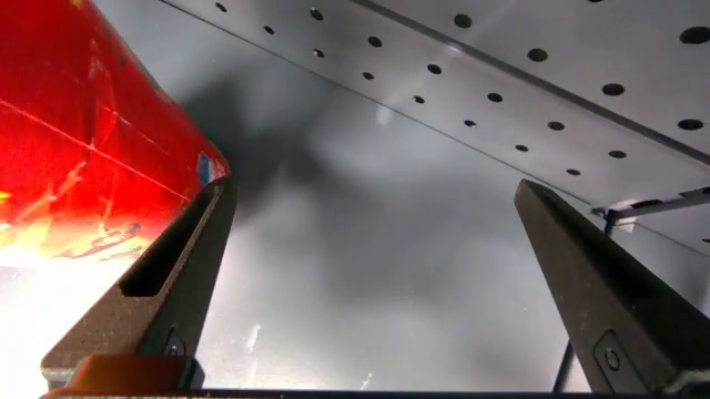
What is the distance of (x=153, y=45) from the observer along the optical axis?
0.19m

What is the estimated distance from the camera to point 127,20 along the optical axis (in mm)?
191

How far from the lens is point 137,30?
0.19 metres

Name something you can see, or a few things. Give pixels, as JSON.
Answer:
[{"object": "red pack", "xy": [78, 165]}]
